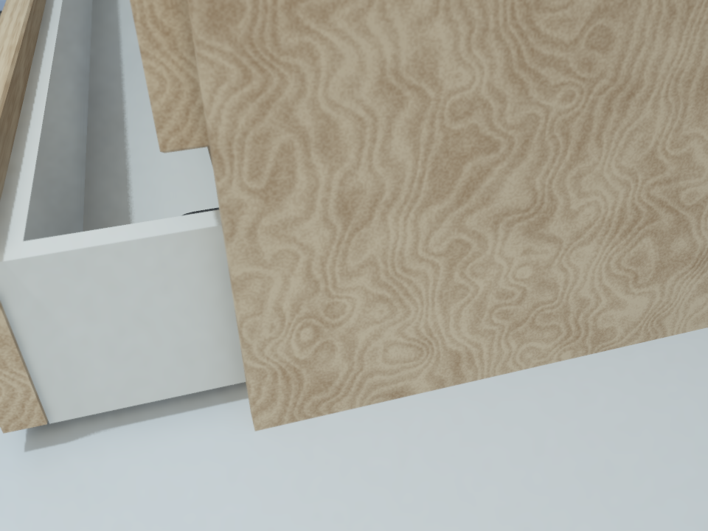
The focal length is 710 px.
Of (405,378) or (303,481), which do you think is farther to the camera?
(405,378)

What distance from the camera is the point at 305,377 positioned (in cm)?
20.9

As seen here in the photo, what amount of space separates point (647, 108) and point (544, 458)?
10.1 cm

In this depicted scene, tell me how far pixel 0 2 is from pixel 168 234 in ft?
1.73

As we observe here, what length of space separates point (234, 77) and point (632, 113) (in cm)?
10.5

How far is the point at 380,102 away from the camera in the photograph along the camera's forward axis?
0.544 feet

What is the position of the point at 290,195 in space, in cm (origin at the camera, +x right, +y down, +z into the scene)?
(-1.5, -1.7, 17.3)

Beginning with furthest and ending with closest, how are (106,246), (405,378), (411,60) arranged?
(405,378), (106,246), (411,60)

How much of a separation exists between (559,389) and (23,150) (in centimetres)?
18.6

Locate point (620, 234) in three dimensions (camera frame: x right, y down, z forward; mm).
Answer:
(79, -9, 212)

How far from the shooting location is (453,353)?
0.22 metres

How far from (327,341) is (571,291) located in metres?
0.08

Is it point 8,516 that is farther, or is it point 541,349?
point 541,349

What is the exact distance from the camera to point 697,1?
174mm

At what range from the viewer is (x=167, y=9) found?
15.3cm

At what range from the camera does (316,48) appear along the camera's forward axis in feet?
0.51

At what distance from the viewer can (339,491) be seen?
0.650ft

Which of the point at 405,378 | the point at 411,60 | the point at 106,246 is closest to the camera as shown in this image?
the point at 411,60

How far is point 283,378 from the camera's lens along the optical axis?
207 mm

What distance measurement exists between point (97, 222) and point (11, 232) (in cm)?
10.8

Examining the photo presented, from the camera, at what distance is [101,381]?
207 millimetres

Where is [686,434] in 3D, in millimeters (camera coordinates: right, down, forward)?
(98, 50, 212)

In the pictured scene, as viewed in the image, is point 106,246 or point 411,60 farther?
point 106,246
